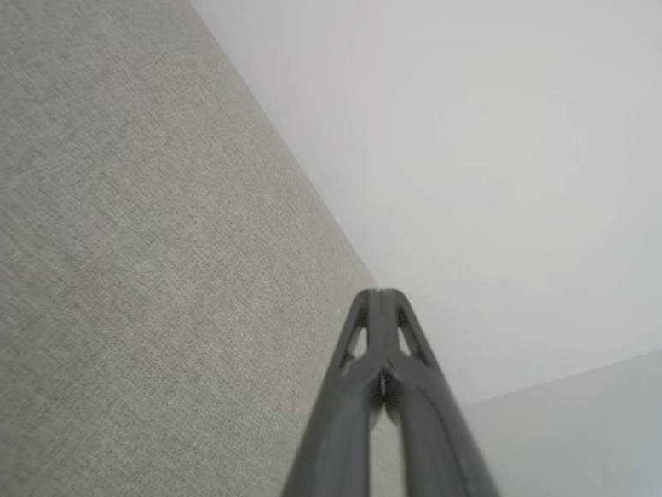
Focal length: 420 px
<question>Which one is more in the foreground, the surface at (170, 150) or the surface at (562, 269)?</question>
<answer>The surface at (170, 150).</answer>
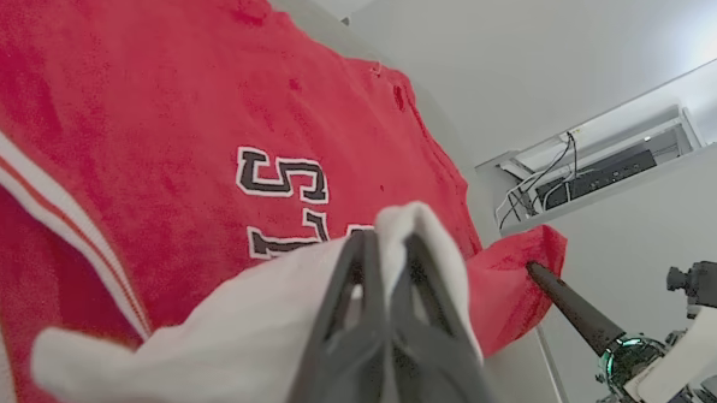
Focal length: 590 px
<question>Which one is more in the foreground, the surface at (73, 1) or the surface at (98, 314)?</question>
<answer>The surface at (98, 314).</answer>
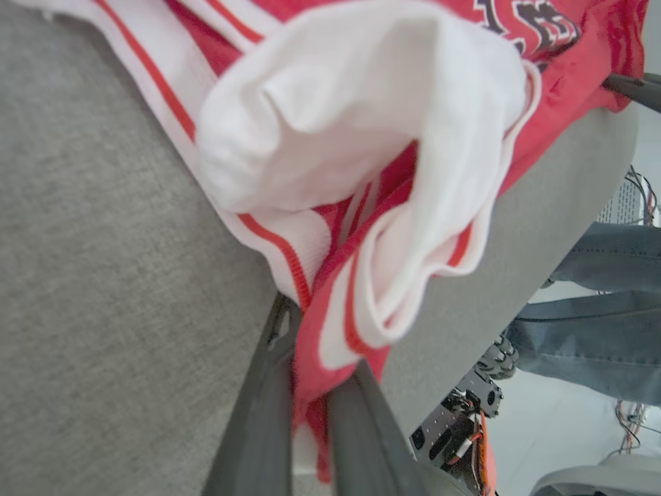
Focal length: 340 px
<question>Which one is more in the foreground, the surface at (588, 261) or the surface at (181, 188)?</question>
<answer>The surface at (181, 188).</answer>
